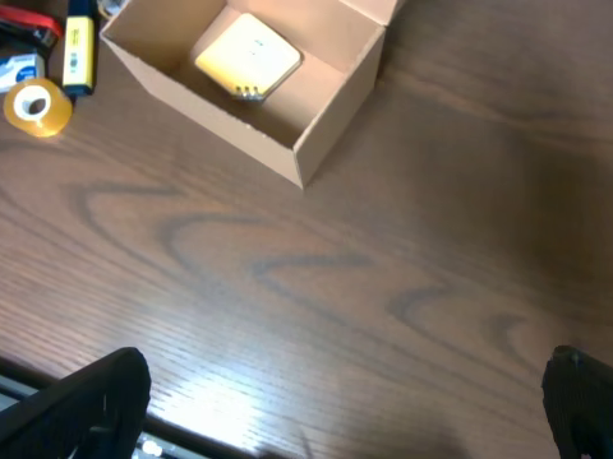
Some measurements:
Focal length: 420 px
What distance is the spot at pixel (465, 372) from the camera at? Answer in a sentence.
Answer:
The camera is separated from the spot at pixel (465, 372) by 373 mm.
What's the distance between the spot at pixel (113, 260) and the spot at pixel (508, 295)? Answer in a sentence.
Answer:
From the spot at pixel (113, 260) to the spot at pixel (508, 295) it is 382 mm.
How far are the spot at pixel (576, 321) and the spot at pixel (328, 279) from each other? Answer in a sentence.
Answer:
The Euclidean distance from the spot at pixel (576, 321) to the spot at pixel (328, 279) measures 241 mm.
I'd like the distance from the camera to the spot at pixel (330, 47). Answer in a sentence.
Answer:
Measured from the camera, the spot at pixel (330, 47) is 421 mm away.
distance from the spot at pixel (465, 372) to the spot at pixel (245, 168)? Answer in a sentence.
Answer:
In the real scene, the spot at pixel (465, 372) and the spot at pixel (245, 168) are separated by 288 mm, point to point.
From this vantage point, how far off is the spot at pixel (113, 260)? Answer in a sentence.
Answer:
The range from the camera to the spot at pixel (113, 260) is 412 mm.
